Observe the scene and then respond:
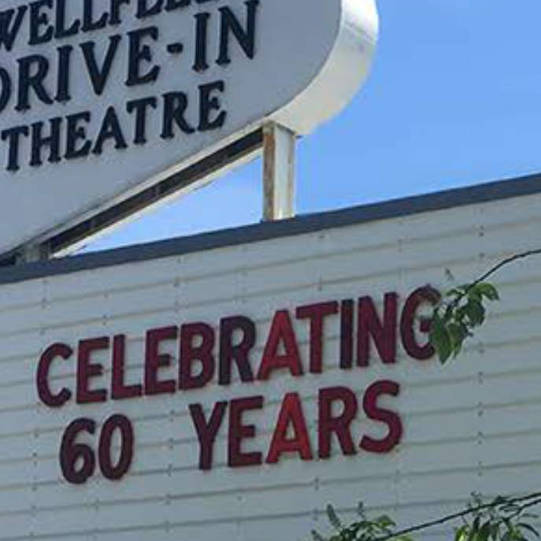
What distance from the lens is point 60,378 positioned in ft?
48.1

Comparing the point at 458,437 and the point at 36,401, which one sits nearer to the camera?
the point at 458,437

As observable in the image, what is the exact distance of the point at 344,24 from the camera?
558 inches

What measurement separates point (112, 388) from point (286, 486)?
5.94 feet

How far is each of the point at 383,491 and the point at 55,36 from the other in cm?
512

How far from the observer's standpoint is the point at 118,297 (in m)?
14.5

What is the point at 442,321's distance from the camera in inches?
274

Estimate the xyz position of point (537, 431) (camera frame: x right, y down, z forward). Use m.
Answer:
(1.66, 1.01, 12.12)

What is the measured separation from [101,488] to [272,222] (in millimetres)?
2353

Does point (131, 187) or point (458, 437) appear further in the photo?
point (131, 187)

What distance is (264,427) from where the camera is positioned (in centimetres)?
1344

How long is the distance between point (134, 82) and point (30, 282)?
5.75 ft

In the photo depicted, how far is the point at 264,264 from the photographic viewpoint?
13706mm

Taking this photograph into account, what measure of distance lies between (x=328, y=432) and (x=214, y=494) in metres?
1.03

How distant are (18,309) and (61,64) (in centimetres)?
203

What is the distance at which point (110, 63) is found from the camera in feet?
50.2

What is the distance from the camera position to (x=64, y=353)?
14694 mm

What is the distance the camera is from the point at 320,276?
1340 centimetres

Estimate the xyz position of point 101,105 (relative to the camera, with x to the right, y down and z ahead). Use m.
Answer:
(-1.33, -1.30, 15.34)

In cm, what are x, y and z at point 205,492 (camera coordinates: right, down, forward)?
(-45, 155, 1360)
